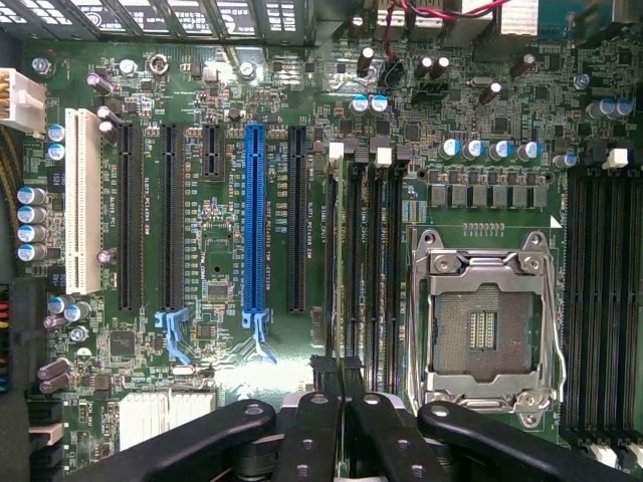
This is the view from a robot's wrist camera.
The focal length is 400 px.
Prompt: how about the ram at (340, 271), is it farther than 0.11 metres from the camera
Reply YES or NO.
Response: YES

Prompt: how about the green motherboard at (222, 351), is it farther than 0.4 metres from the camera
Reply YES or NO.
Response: NO

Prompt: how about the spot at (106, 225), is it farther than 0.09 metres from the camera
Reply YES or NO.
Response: YES

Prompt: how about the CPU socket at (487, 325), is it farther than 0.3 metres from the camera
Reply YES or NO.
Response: NO

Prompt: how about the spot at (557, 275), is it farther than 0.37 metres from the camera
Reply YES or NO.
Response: NO

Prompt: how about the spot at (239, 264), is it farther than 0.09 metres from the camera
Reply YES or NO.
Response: YES

